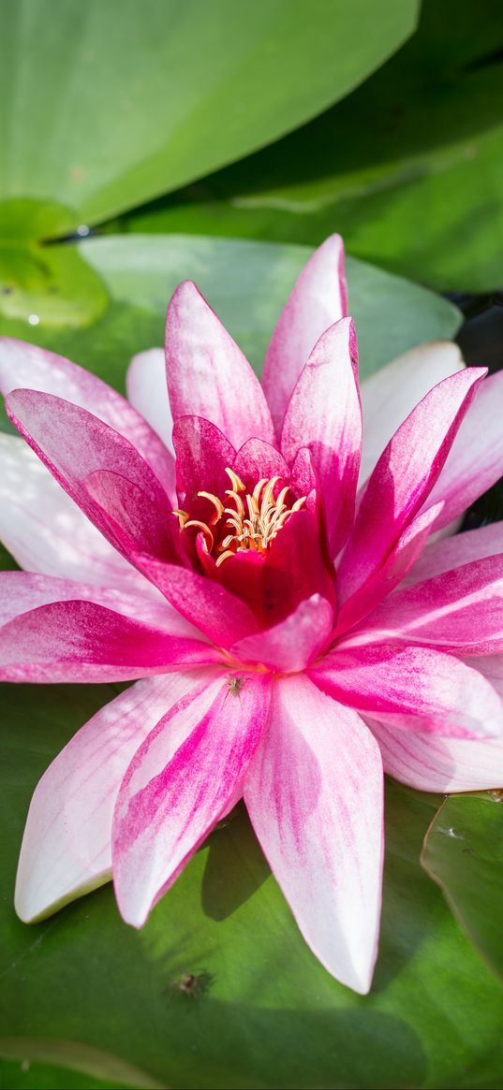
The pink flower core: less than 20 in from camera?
yes
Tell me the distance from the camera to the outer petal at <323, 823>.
9 in
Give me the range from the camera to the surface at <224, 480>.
10 in
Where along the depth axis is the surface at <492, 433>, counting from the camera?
11 in
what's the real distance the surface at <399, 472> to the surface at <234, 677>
2 in
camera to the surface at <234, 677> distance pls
10 in
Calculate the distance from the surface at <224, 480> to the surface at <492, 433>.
2 in
